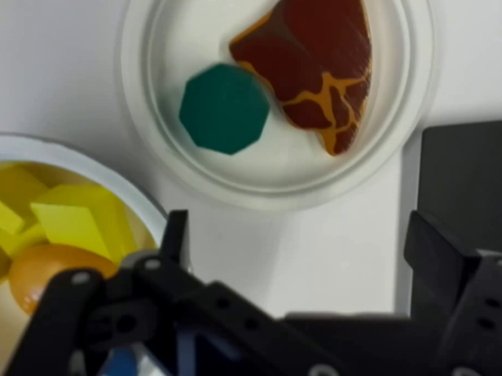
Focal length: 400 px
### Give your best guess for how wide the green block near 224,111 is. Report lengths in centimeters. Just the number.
4.3

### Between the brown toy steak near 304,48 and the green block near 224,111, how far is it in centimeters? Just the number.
5.0

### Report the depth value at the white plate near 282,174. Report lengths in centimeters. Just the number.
23.2

